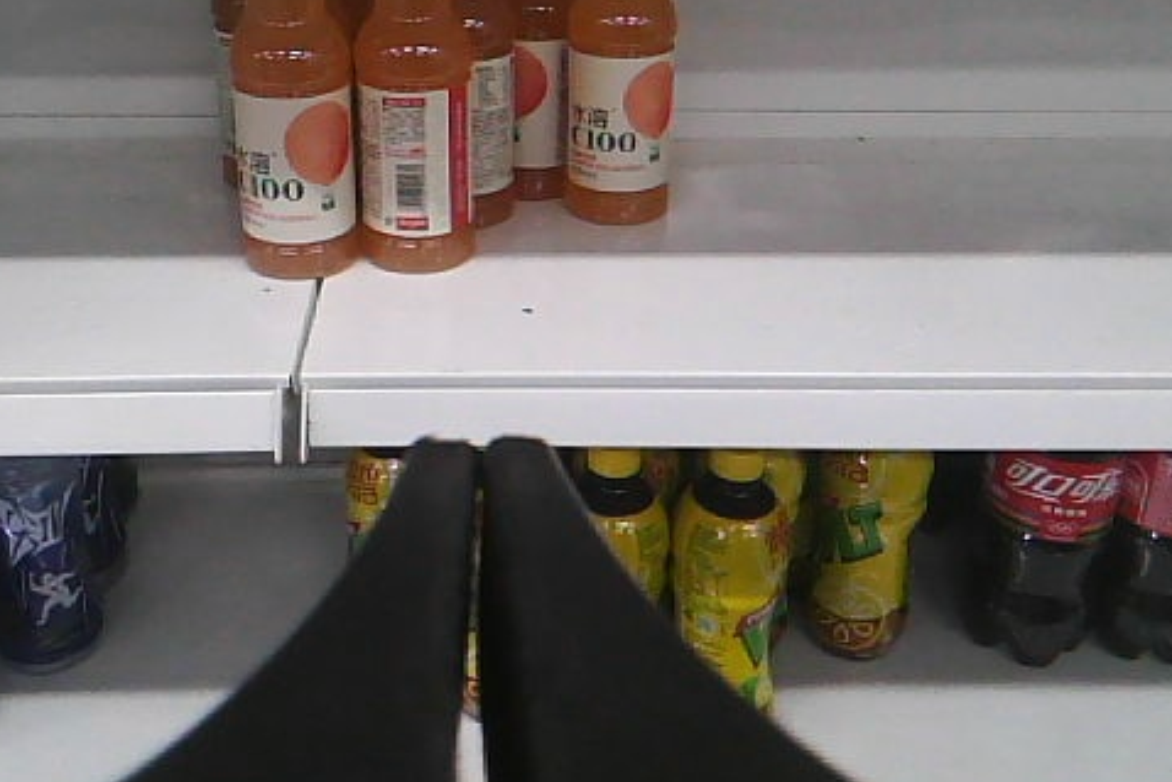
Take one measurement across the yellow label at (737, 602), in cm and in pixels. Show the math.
Physical size ~ 5.5 cm
Opposite edges: (675, 596), (772, 606)
Size in pixels = sqrt((772 - 675)**2 + (606 - 596)**2) = 98 px
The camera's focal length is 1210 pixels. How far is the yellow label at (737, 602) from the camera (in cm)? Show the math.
Distance from the camera = focal length * physical size / size in pixels = 1210 * 5.5 / 98 = 67.9 cm
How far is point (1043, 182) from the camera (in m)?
0.792
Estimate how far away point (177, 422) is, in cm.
56.8
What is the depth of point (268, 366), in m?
0.579
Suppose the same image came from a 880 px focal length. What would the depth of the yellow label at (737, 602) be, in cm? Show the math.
Distance from the camera = focal length * physical size / size in pixels = 880 * 5.5 / 98 = 49.4 cm
